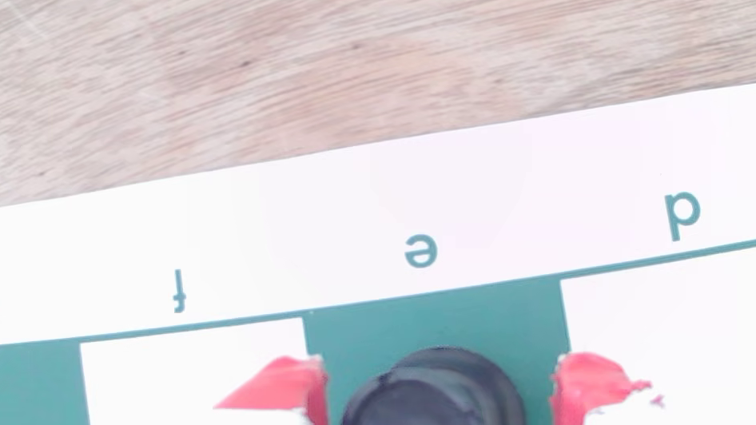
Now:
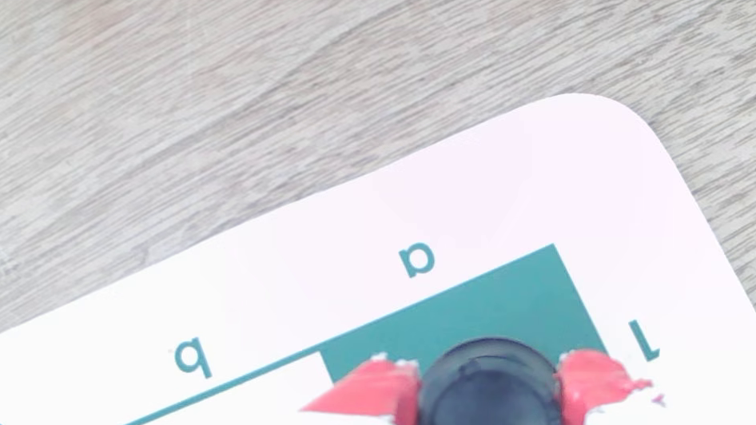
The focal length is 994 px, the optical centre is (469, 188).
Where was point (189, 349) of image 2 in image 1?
out of view
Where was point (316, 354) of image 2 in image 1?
out of view
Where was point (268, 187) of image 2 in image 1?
out of view
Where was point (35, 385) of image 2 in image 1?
out of view
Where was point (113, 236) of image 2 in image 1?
out of view
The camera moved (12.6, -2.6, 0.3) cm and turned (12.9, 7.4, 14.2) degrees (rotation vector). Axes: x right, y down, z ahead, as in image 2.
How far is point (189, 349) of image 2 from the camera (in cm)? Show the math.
Match in image 1: out of view, so can't triangulate
Depth ≈ 14.2 cm
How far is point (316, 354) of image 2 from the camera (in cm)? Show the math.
Match in image 1: out of view, so can't triangulate
Depth ≈ 14.1 cm
